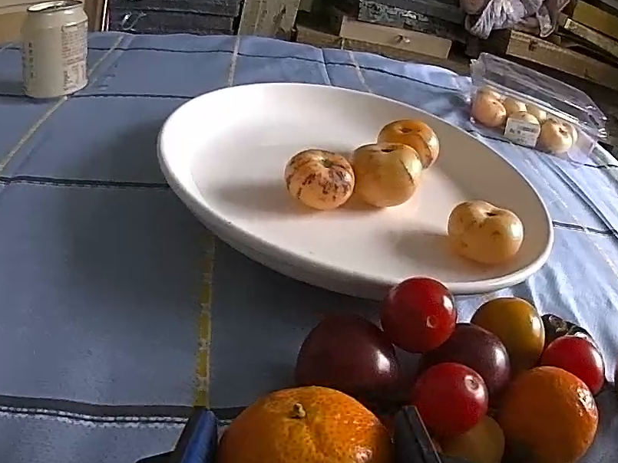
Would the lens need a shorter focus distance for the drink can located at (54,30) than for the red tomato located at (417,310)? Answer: no
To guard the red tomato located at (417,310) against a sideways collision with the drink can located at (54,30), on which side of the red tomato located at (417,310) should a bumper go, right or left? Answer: left
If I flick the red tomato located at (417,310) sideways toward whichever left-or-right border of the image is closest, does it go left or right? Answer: right
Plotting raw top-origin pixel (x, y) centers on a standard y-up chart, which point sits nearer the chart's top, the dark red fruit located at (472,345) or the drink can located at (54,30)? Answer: the dark red fruit
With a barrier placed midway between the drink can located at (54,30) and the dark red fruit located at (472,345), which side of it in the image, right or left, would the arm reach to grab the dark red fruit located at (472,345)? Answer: right
